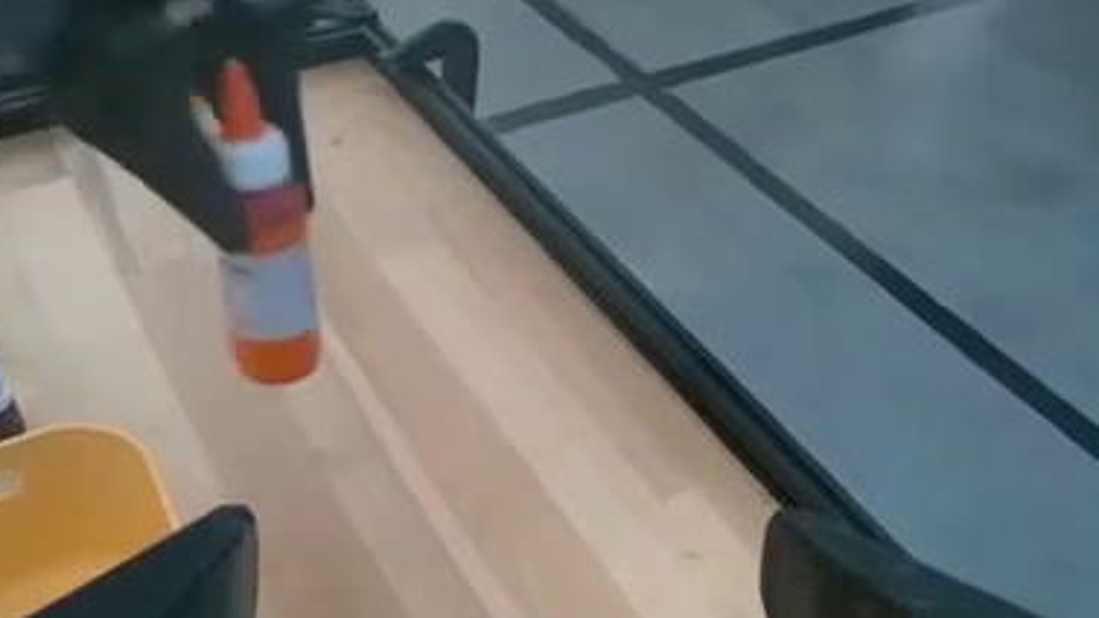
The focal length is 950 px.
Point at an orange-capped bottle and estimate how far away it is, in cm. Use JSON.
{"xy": [269, 295], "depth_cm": 34.2}
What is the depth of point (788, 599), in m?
0.102
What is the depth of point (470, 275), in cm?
57.0
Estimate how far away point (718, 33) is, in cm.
268.3
